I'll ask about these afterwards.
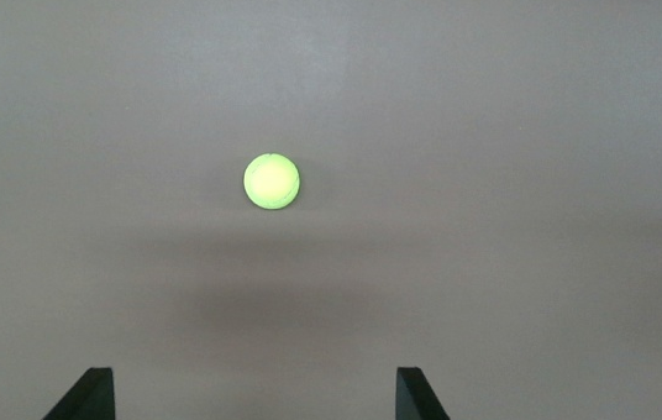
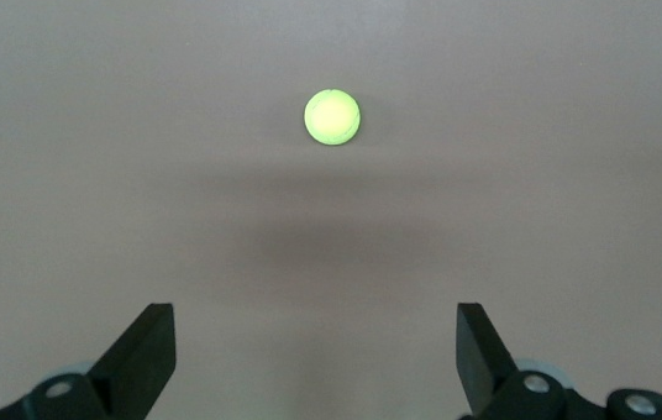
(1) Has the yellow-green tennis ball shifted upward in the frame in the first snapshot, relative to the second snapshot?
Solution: No.
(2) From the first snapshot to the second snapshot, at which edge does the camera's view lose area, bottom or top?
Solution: Top.
